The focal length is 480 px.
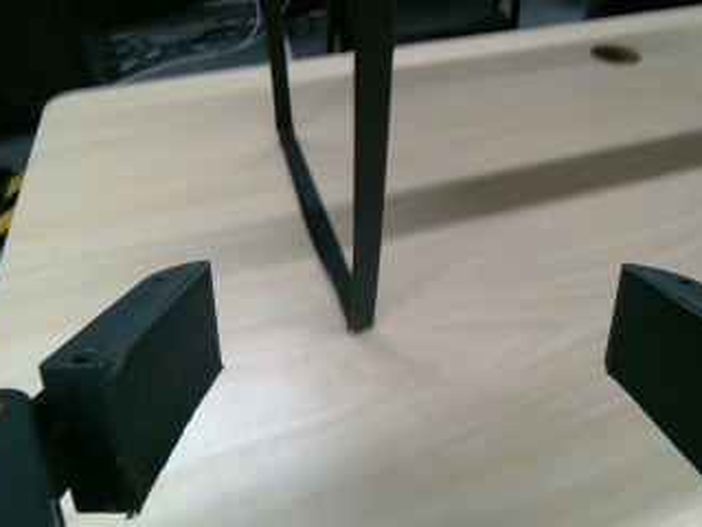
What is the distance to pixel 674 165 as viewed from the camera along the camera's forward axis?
0.323m

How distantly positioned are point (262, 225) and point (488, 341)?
14.4cm

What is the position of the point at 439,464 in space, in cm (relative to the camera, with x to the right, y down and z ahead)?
(3.5, 7.8, 18.2)

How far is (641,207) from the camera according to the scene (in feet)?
0.952

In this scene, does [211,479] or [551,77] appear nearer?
[211,479]

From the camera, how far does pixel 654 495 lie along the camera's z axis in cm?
17.2

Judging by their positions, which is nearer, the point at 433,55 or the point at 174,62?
the point at 433,55

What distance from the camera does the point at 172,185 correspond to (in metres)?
0.310

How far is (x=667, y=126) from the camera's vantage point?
0.362m

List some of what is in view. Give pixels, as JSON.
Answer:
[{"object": "shelf leg", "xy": [367, 174]}]

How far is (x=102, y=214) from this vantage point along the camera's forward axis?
11.44 inches

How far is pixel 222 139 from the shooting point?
13.70 inches

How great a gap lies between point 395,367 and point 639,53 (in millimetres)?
444

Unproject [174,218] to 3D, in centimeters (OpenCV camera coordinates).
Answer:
(-10.4, -2.7, 28.7)

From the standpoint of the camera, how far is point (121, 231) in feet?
0.916

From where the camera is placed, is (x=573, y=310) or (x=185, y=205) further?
(x=185, y=205)

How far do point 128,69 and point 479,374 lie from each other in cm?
220.4

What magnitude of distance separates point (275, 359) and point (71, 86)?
5.808 ft
